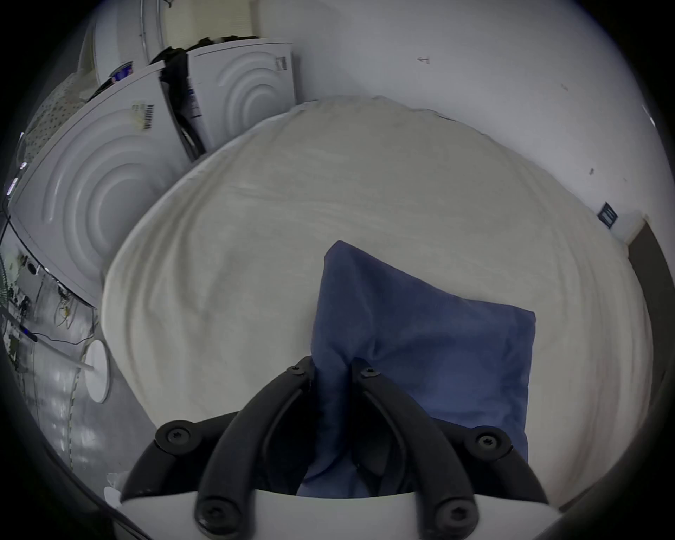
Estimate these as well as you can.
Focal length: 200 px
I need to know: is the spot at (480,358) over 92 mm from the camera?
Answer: yes
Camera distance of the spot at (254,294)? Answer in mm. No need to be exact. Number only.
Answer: 197
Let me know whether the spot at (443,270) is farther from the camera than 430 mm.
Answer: no
